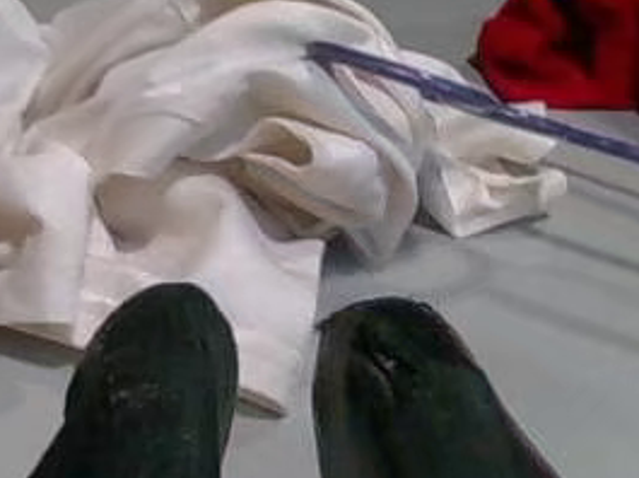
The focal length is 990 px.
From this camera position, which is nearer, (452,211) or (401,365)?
(401,365)

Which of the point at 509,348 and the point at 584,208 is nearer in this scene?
the point at 509,348

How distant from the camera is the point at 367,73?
277 millimetres

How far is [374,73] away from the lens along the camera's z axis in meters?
0.263

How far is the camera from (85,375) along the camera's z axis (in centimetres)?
8.3

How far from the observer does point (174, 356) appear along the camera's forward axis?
8.2 cm

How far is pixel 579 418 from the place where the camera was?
258 mm

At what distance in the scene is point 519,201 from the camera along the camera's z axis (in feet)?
1.167

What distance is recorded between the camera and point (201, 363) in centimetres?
8.3

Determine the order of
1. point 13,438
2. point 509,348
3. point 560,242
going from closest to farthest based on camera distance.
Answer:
point 13,438, point 509,348, point 560,242

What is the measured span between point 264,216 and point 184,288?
6.92 inches

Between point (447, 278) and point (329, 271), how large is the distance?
0.039 metres

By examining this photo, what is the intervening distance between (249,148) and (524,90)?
0.271 meters

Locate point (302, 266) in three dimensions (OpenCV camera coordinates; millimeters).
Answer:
(-5, 7, 261)

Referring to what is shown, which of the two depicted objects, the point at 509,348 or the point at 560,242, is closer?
the point at 509,348

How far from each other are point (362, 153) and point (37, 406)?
0.110 metres

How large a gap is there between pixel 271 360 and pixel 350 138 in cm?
6.8

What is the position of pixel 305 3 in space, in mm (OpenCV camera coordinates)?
(-5, -72, 301)

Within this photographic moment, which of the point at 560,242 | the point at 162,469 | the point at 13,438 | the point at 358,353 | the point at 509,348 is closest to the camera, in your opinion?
the point at 162,469

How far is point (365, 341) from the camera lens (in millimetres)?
91

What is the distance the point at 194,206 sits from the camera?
265 millimetres

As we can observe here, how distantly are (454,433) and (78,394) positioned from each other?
31 millimetres

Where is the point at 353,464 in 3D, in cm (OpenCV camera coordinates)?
(0.3, 1.9, 8.3)
